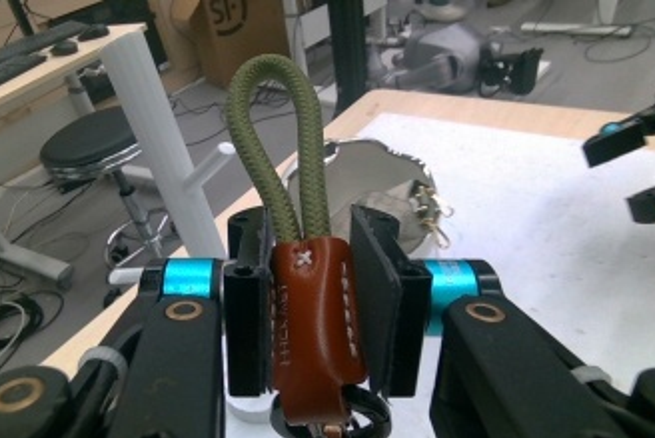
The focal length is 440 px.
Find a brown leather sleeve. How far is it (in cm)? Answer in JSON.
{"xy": [320, 365], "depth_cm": 8.5}
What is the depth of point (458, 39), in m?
1.793
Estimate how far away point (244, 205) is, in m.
0.548
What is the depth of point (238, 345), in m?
0.085
